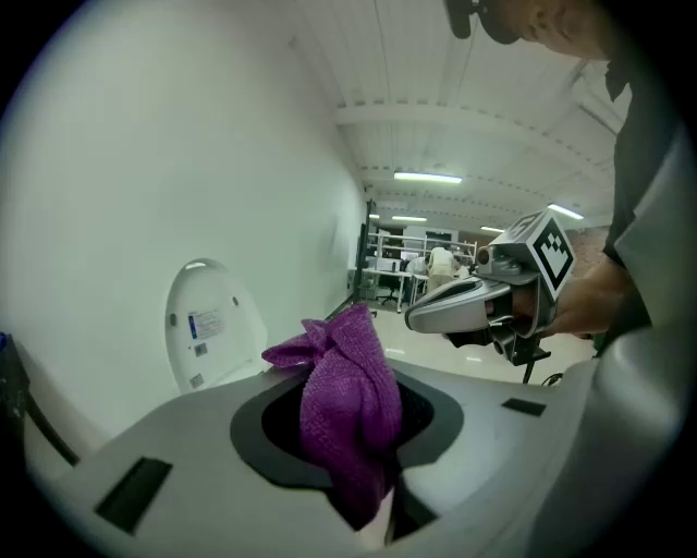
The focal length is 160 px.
please estimate depth for the lid
Reply in plain English.
=> Looks like 49.7 cm.
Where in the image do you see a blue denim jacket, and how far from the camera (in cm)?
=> I can't tell, because I don't see any blue denim jacket.
